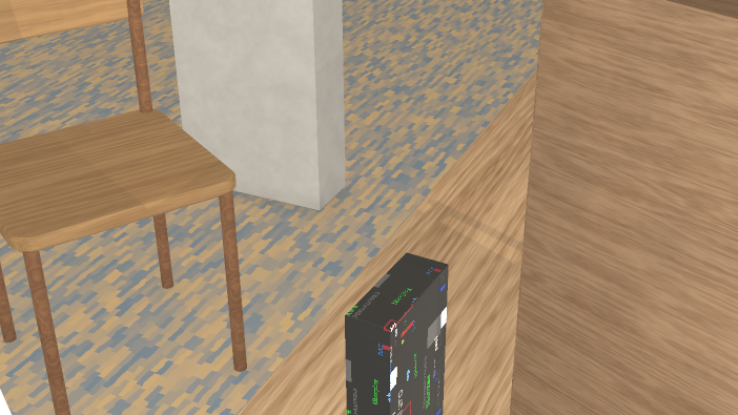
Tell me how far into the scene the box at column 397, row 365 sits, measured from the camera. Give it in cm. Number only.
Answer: 72
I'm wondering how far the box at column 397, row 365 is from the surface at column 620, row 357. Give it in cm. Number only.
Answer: 16
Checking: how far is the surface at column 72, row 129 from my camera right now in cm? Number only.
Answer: 213
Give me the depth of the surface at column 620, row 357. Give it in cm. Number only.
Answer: 72
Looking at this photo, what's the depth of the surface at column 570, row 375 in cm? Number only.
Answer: 77
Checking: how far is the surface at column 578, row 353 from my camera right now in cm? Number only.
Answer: 75
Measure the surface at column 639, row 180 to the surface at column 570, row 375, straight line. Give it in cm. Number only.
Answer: 19
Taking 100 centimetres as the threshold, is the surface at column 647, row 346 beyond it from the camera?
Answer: nope
